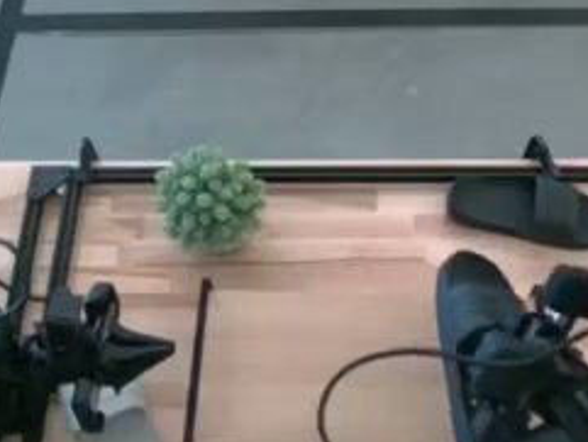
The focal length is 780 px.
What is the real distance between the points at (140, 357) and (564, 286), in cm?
46.8
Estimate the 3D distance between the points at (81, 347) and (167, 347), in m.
0.09
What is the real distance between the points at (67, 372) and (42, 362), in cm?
2.8
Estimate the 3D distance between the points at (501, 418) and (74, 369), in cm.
46.1
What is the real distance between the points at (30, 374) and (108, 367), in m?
0.09
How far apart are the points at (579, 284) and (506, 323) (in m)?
0.09
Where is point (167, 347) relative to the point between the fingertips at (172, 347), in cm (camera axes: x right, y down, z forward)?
-0.4, -0.1, -0.8
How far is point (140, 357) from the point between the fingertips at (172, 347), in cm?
3.7
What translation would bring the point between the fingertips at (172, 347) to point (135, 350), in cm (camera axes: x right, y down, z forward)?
-3.7, 0.1, -1.7
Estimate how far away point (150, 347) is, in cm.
87.2
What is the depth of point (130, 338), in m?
0.88
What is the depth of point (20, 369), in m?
0.85
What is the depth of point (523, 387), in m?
0.67
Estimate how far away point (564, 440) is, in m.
0.60
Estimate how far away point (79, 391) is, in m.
0.80
